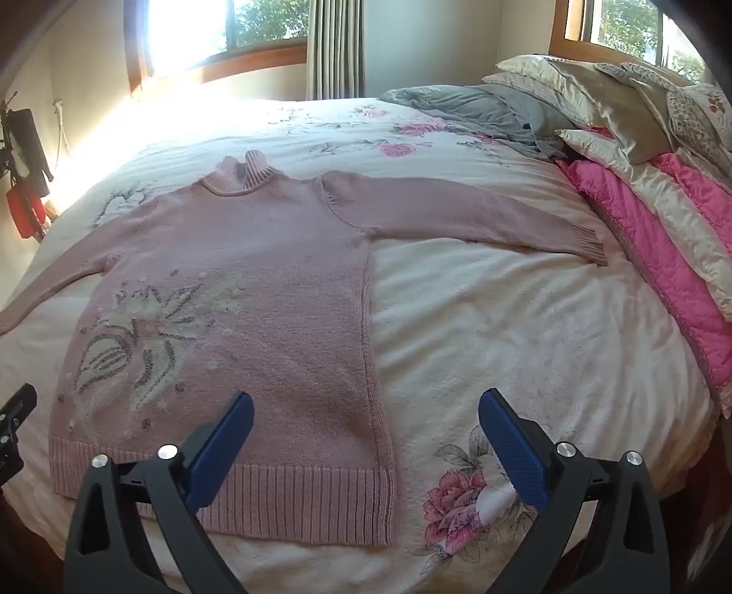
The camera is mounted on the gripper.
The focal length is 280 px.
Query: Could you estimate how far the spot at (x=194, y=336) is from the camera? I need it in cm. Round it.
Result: 28 centimetres.
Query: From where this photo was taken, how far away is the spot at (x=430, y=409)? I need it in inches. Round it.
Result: 10 inches.
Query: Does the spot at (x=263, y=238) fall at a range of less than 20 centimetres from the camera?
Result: Nope.
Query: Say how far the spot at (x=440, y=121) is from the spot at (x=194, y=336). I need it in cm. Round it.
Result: 98 centimetres.
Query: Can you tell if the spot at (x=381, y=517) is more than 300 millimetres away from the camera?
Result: Nope.
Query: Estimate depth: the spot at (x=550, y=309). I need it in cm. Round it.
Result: 32 centimetres.
